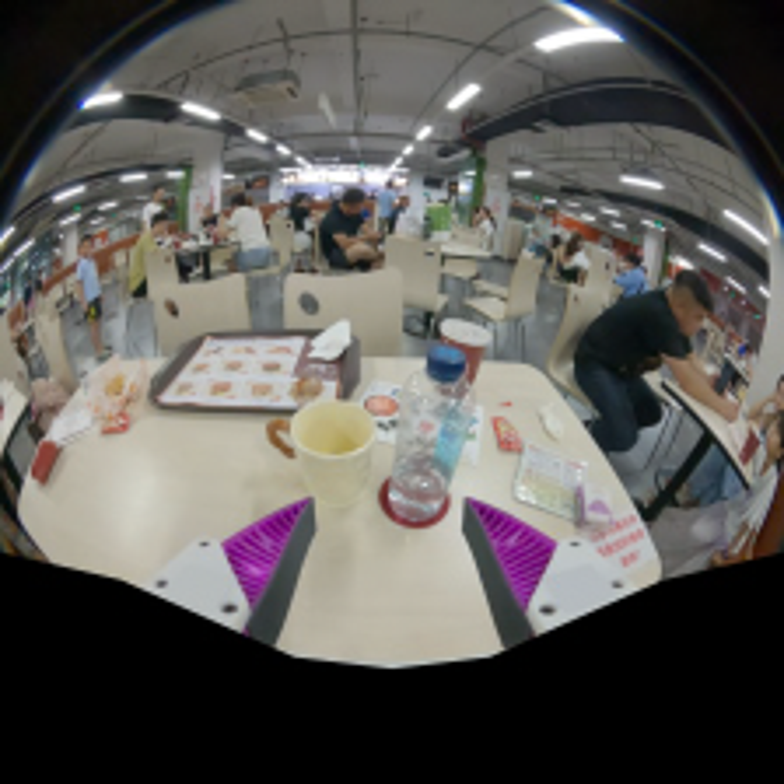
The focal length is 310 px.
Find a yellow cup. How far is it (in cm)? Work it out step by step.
Pixel: (334, 442)
Edge pixels: (320, 404), (320, 502)
Size in the image = 502 - 404 = 98 px
Real size: about 11.4 cm
Depth = focal length * real size / size in the image = 310 * 11.4 / 98 = 36.1 cm
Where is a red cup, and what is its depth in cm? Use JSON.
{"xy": [470, 337], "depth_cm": 48.2}
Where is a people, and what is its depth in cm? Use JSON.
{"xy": [631, 337], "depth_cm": 89.8}
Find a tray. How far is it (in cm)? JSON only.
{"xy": [348, 372], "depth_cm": 52.9}
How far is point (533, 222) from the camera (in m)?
6.069
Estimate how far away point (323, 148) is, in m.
5.341
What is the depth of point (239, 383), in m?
0.519
